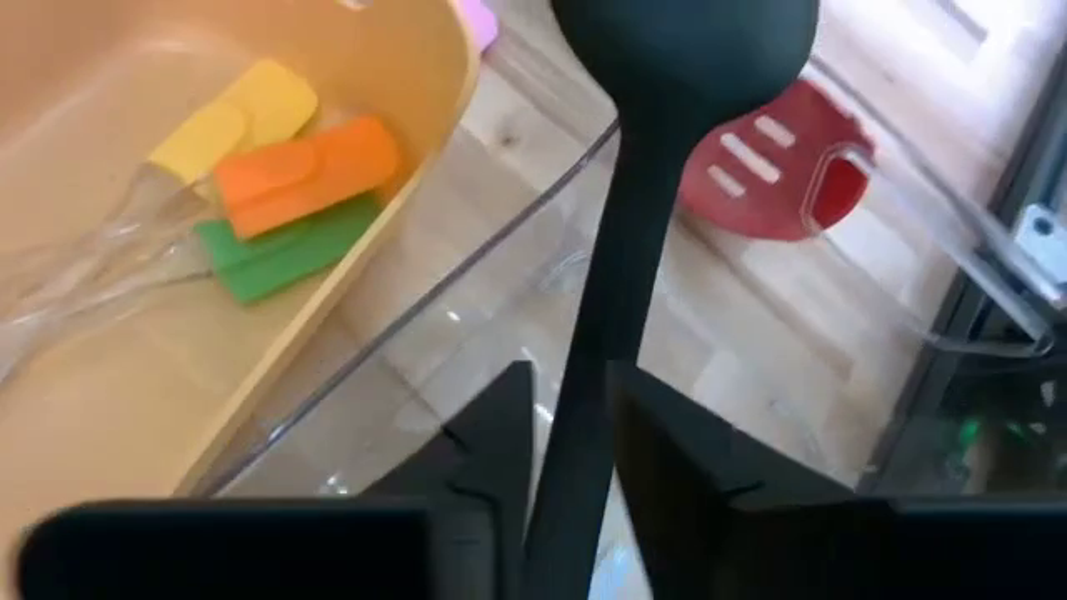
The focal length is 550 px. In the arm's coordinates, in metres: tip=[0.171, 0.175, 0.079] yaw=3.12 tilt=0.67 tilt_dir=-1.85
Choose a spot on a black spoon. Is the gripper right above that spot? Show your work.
Black spoon: at (691, 60)
Spot straight below the gripper: (567, 398)
Error right in the image: about 0.024 m
Error up in the image: about 0.075 m
Image right, in the arm's axes = (cos(yaw), sin(yaw)) = (cos(3.12), sin(3.12)) = (-1.000, 0.022)
Image up, in the arm's axes = (-sin(yaw), cos(yaw)) = (-0.022, -1.000)
Move = error right * image right + error up * image up = 0.024 * (-1.000, 0.022) + 0.075 * (-0.022, -1.000) = (-0.026, -0.074) m
Goal = tip + move = (0.171, 0.175) + (-0.026, -0.074) = (0.145, 0.101) m
Length of the move = sqrt((-0.026)^2 + (-0.074)^2) = 0.078 m
Lined up (within 0.02 m)? 0.078 >= 0.02, so no
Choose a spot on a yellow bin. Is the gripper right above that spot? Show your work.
Yellow bin: at (127, 402)
Spot straight below the gripper: (567, 398)
Error right in the image: about -0.123 m
Error up in the image: about 0.002 m
Image right, in the arm's axes = (cos(yaw), sin(yaw)) = (cos(3.12), sin(3.12)) = (-1.000, 0.022)
Image up, in the arm's axes = (-sin(yaw), cos(yaw)) = (-0.022, -1.000)
Move = error right * image right + error up * image up = -0.123 * (-1.000, 0.022) + 0.002 * (-0.022, -1.000) = (0.123, -0.005) m
Goal = tip + move = (0.171, 0.175) + (0.123, -0.005) = (0.294, 0.170) m
Length of the move = sqrt(0.123^2 + (-0.005)^2) = 0.123 m
Lined up (within 0.02 m)? 0.123 >= 0.02, so no
